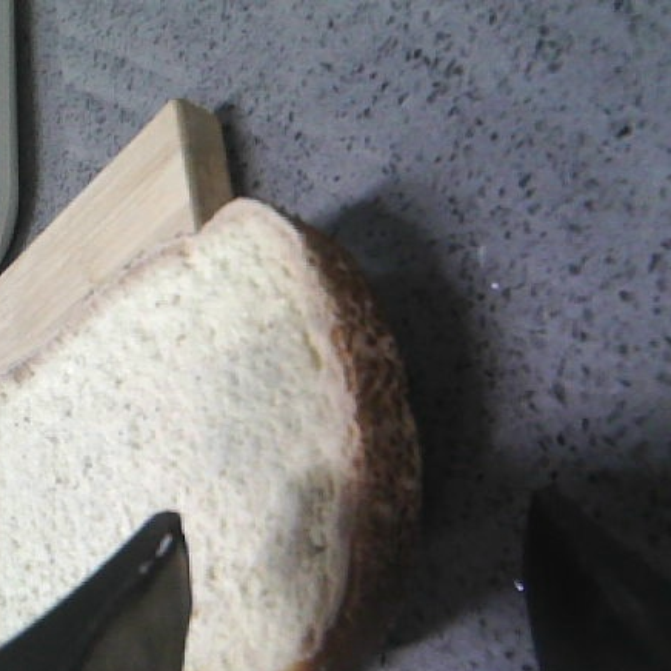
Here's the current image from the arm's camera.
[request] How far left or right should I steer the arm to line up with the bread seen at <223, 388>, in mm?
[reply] 28 mm left
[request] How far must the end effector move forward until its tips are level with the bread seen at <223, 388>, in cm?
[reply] 4.3 cm
